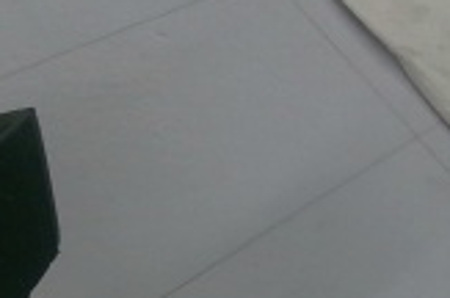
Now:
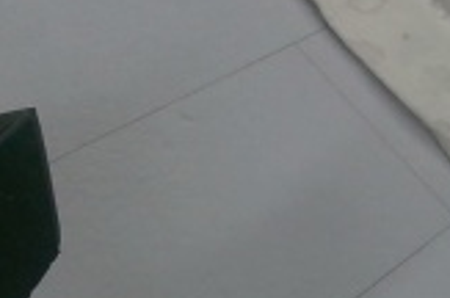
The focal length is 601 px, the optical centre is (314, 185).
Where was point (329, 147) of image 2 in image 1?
[298, 67]
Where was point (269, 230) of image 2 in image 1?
[237, 136]
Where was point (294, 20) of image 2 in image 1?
out of view
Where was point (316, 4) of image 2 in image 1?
out of view
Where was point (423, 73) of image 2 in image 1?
[391, 5]
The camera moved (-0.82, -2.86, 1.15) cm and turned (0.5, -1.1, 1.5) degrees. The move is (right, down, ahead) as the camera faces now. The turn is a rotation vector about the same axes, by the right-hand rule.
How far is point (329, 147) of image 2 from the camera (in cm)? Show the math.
Match in image 1: (298, 67)
Lens distortion: small
Without the rotation = (298, 67) rotated by (-0.5, 1.1, -1.5) degrees = (307, 73)
Disparity in y = 73 − 147 = -74 px
Pixels from centre = 73 − 185 = -112 px
Depth = (focal length × move down − pixels from centre × move ahead) / disparity = (601 × (-2.86) − (-112) × 1.15) / (-74) = (-1718.86 − (-128.8)) / (-74) = -1590.06 / (-74) = 21.5 cm
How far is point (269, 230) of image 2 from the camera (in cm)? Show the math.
Match in image 1: (237, 136)
Lens distortion: small
Without the rotation = (237, 136) rotated by (-0.5, 1.1, -1.5) degrees = (248, 143)
Disparity in y = 143 − 230 = -87 px
Pixels from centre = 143 − 185 = -42 px
Depth = (focal length × move down − pixels from centre × move ahead) / disparity = (601 × (-2.86) − (-42) × 1.15) / (-87) = (-1718.86 − (-48.3)) / (-87) = -1670.56 / (-87) = 19.2 cm
